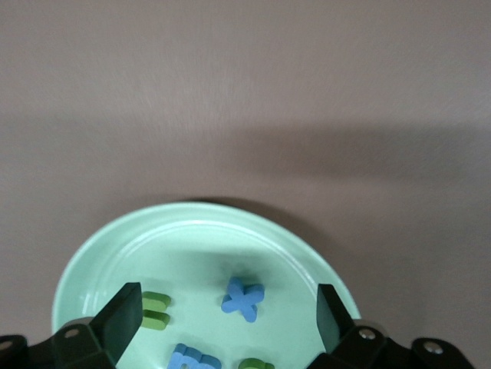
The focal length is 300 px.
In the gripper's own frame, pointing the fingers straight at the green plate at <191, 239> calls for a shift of 2.6 centimeters to the left and 2.6 centimeters up.
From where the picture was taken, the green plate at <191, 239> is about 19.2 centimeters away.
